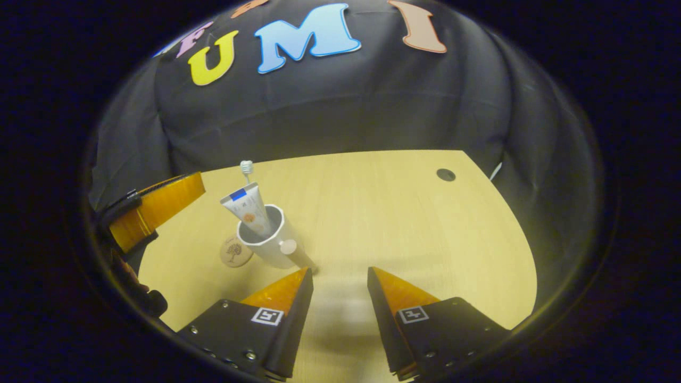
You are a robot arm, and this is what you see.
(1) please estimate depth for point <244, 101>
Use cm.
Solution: 47.0 centimetres
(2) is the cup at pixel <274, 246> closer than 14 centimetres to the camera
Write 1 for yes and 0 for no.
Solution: 0
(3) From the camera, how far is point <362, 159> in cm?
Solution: 51.8 centimetres
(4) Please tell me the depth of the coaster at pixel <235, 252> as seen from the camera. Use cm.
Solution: 30.5 centimetres
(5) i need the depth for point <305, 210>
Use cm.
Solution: 38.7 centimetres
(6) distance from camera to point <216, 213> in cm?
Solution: 40.2 centimetres
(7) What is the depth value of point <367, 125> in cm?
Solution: 51.6 centimetres
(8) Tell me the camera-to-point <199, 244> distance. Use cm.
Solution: 31.8 centimetres
